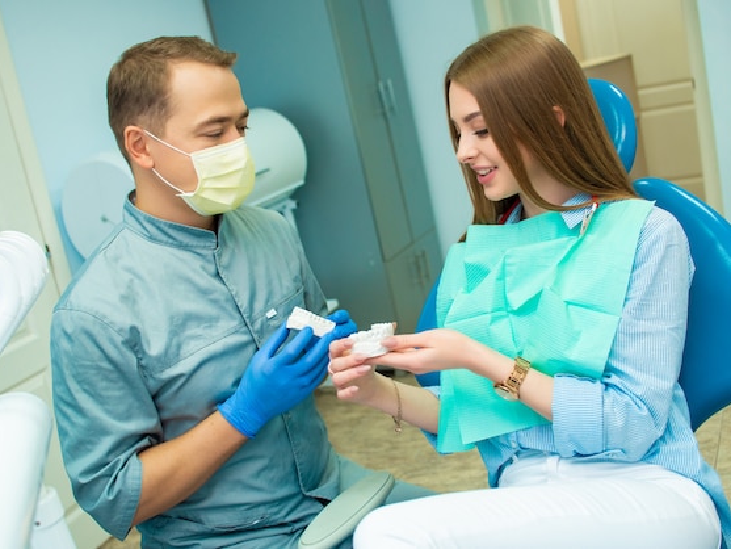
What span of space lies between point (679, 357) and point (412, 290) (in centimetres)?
287

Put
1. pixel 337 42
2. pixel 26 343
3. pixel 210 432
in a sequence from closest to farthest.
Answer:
pixel 210 432 < pixel 26 343 < pixel 337 42

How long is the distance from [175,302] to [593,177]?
71cm

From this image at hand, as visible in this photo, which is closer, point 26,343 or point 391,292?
point 26,343

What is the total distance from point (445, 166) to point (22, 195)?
2233 millimetres

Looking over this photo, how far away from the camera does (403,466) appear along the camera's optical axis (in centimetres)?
301

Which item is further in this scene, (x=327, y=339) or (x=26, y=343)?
(x=26, y=343)

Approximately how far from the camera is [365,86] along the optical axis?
3863 millimetres

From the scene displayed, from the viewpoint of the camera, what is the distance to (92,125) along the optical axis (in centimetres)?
315

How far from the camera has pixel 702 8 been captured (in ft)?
11.5

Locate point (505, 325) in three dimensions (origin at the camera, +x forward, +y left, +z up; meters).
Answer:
(1.36, -0.23, -0.08)

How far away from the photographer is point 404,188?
4137 mm

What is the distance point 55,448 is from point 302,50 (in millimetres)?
1974

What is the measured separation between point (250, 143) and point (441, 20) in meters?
1.44

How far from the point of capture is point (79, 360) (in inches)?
50.7

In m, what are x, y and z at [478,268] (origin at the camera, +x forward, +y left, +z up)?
(1.44, -0.19, 0.01)

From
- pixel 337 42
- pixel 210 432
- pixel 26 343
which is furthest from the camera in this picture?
pixel 337 42

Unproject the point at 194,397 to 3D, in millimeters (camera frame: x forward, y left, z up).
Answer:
(1375, 278, -200)

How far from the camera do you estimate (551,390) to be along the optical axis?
1.23 metres

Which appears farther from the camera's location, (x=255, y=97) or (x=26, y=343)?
(x=255, y=97)

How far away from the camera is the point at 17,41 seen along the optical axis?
2.88 metres

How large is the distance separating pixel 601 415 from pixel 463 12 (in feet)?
10.8

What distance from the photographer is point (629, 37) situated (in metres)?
5.35
